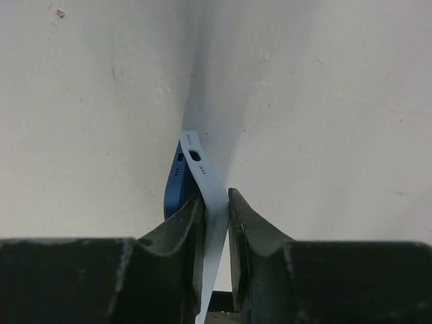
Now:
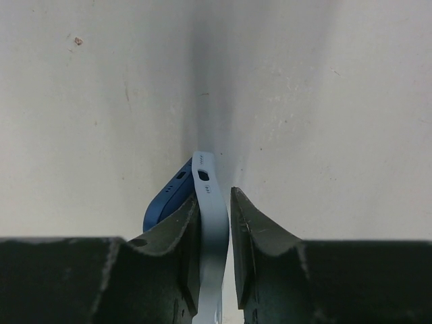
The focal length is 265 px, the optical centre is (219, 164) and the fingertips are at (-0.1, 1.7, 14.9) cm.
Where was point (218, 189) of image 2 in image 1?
[212, 169]
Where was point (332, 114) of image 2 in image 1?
[312, 100]
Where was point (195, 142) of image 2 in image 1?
[182, 122]
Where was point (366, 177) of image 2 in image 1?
[338, 158]
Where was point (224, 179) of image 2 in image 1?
[211, 158]
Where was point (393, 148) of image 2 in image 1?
[363, 133]
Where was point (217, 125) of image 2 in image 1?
[204, 106]
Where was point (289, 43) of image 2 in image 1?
[276, 32]
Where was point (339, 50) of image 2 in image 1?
[322, 42]
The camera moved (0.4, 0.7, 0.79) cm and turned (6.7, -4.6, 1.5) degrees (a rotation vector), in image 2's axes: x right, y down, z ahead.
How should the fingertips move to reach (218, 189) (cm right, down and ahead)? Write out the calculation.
Same point in image 1: (212, 169)
Lens distortion: too large to triangulate
Estimated depth ≈ 13.2 cm
Right of the camera = (x − centre x) × depth ÷ focal length = (218 − 219) × 13.2 ÷ 265 = 0.0 cm
Down from the camera = (y − centre y) × depth ÷ focal length = (189 − 164) × 13.2 ÷ 265 = 1.2 cm
From the fingertips = (right, down, depth) − fingertips = (0.0, 1.2, 13.2) − (-0.1, 1.7, 14.9) = (0.1, -0.5, -1.7) cm
Between the fingers? maybe
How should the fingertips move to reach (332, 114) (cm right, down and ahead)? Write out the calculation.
Same point in image 1: (312, 100)
Lens distortion: small
Without the rotation = (312, 100) rotated by (-6.7, 4.6, -1.5) degrees = (333, 128)
Shift in y = 128 − 114 = 14 px
Pixels from centre = 128 − 164 = -36 px
Depth = (focal length × move down − pixels from centre × move ahead) ÷ shift = (265 × 0.7 − (-36) × 0.79) ÷ 14 = (185.5 − (-28.44)) ÷ 14 = 213.94 ÷ 14 = 15.3 cm
Right of the camera = (x − centre x) × depth ÷ focal length = (332 − 219) × 15.3 ÷ 265 = 6.5 cm
Down from the camera = (y − centre y) × depth ÷ focal length = (114 − 164) × 15.3 ÷ 265 = -2.9 cm
From the fingertips = (right, down, depth) − fingertips = (6.5, -2.9, 15.3) − (-0.1, 1.7, 14.9) = (6.6, -4.6, 0.4) cm
Between the fingers? no
